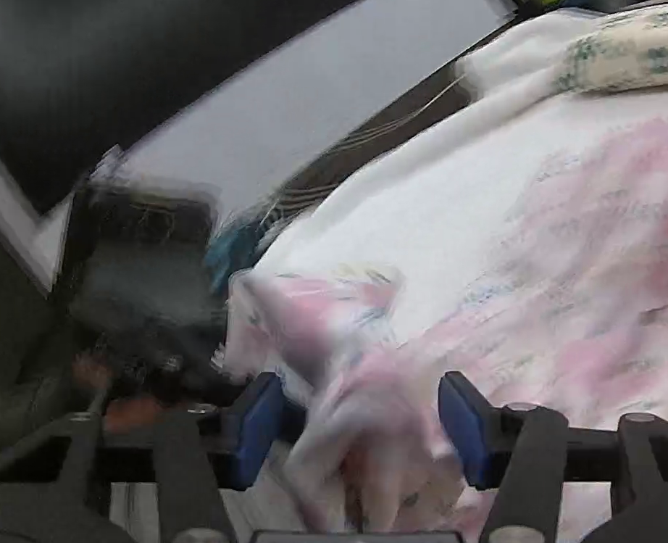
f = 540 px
<question>Can you tell how far the spot at pixel [277, 106] is from the camera (cm)?</question>
<answer>Looks like 207.2 centimetres.</answer>
<question>Who is nearer to the camera, the spot at pixel [554, 483] or the spot at pixel [219, 153]?</question>
<answer>Closer: the spot at pixel [554, 483]</answer>
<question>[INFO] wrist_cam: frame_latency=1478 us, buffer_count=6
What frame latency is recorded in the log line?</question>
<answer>1478 us</answer>
<question>Does the spot near [614, 256] or the spot at pixel [65, 192] sit farther from the camera?</question>
<answer>The spot at pixel [65, 192] is farther.</answer>
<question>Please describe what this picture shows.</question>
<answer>A blurred view from behind a black gripper with blue pads shows pink and white patterned fabric on a white surface, with dark objects to the left.</answer>
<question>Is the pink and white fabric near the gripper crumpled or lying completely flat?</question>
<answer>Crumpled</answer>
<question>Checking: how far is the spot at pixel [554, 483] from the spot near [614, 256] (cm)?</question>
<answer>About 18.3 centimetres apart.</answer>
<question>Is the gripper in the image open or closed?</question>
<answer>The gripper is open.</answer>
